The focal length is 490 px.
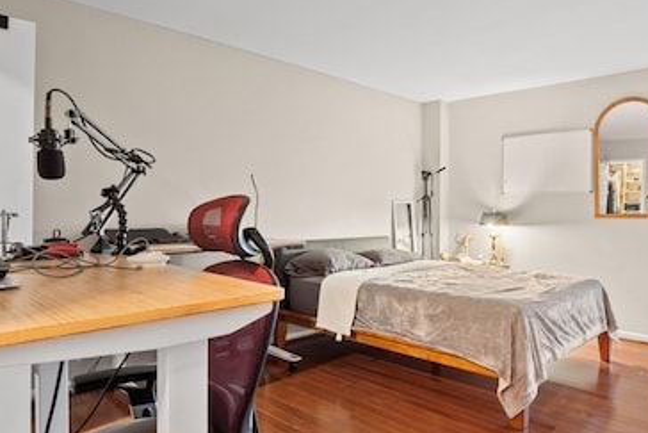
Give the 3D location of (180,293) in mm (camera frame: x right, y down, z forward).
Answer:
(-276, 148, 977)

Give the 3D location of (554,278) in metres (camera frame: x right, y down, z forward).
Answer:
(1.82, 0.49, 3.72)

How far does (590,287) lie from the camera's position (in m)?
3.49

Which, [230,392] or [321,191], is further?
[321,191]

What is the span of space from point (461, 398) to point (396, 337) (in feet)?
1.85

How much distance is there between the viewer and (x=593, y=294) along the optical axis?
348cm

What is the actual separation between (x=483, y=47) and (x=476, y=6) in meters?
0.83

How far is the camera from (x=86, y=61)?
10.6 ft

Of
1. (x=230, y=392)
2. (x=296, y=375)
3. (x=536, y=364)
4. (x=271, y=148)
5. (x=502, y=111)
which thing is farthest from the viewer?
(x=502, y=111)

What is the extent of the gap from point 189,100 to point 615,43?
3.33 meters

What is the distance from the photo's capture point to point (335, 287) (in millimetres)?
3700

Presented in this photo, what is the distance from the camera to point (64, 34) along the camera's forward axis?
3.15 m

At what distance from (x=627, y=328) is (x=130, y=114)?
4677 millimetres

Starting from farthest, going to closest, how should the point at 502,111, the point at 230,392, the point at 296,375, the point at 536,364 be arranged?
the point at 502,111, the point at 296,375, the point at 536,364, the point at 230,392

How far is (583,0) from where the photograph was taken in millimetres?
2892

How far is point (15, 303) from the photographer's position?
2.91 ft

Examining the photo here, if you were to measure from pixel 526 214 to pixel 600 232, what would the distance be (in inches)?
30.8

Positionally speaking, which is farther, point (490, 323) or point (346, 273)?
point (346, 273)

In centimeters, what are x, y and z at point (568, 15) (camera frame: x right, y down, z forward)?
(165, -135, 311)

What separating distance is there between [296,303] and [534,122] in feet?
10.6

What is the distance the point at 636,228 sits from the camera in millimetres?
4345

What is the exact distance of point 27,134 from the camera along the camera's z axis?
2.68 metres

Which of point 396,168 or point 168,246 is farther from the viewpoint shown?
point 396,168
